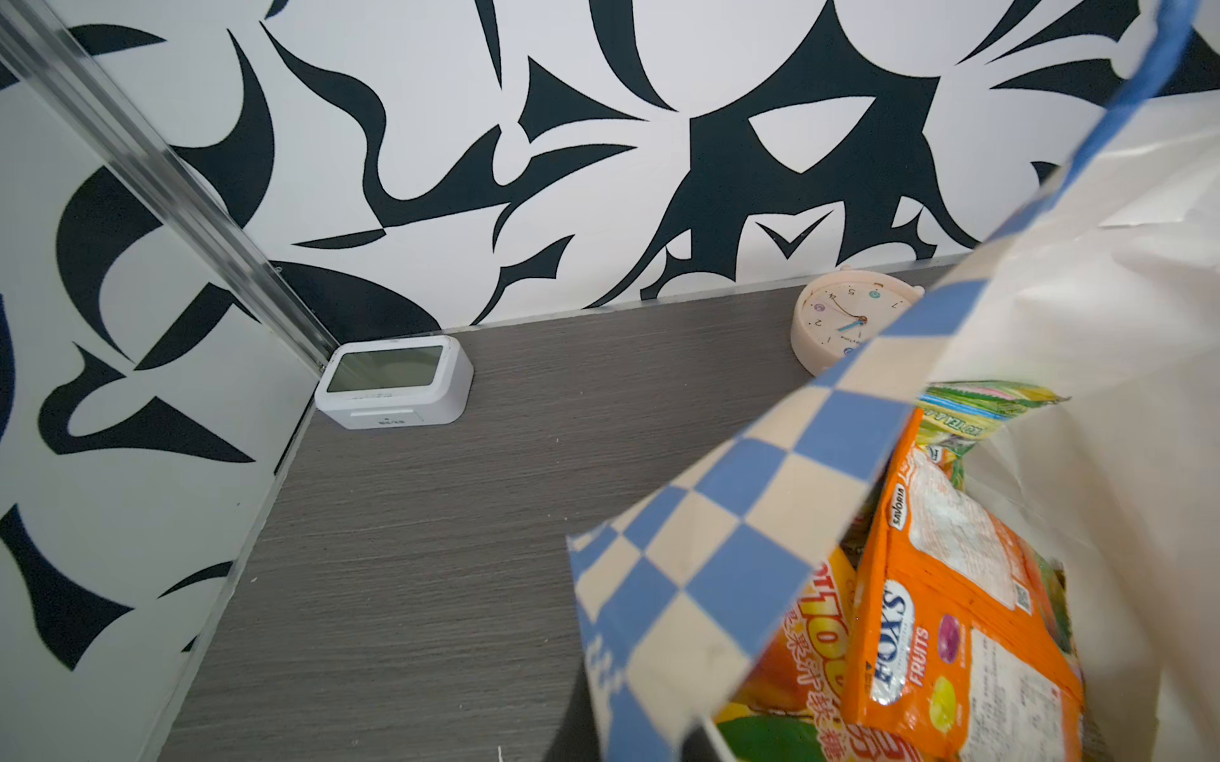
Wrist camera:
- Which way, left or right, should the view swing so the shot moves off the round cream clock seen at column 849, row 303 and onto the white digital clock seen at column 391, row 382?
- left
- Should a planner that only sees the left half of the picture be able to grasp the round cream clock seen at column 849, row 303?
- no
